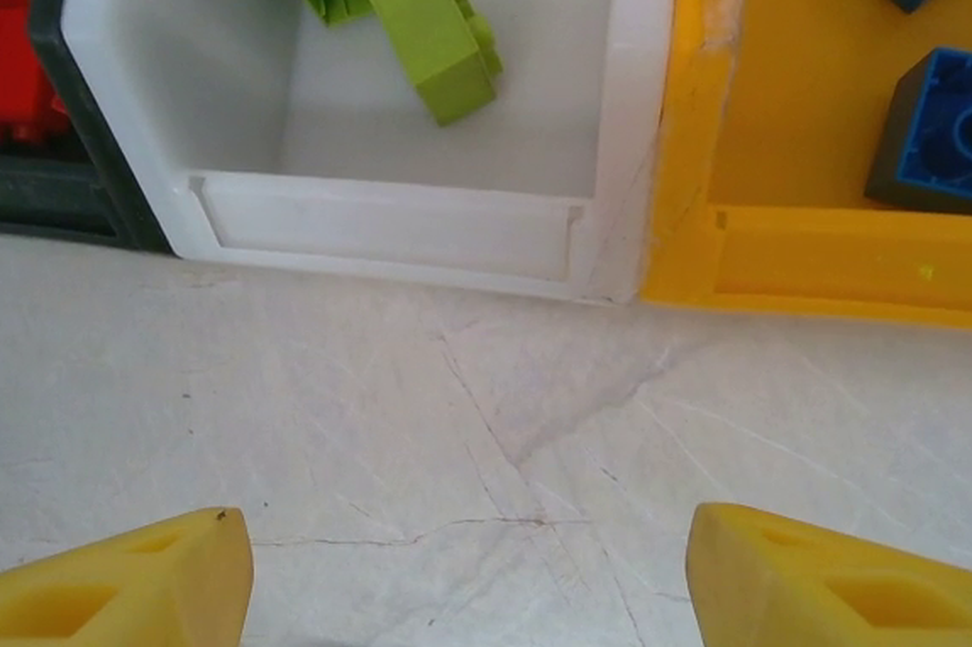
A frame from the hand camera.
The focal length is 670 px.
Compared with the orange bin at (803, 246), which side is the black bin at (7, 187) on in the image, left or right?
left
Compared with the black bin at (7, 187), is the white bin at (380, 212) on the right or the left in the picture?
right
